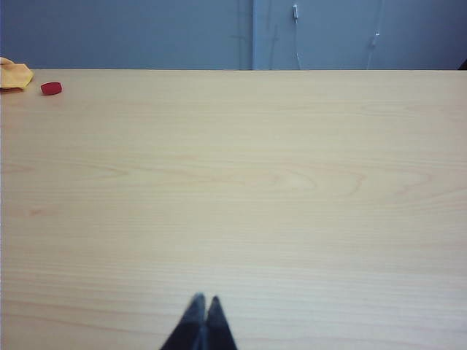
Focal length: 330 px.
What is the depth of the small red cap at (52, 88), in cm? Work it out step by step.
Real size: about 3.4 cm
Edges: (41, 88), (61, 88)
Size in pixels = 61 - 41 = 20 px
Distance = focal length * real size / size in pixels = 330 * 3.4 / 20 = 56.1 cm
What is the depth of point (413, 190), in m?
0.341
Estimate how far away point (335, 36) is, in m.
1.704
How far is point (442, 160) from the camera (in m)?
0.386
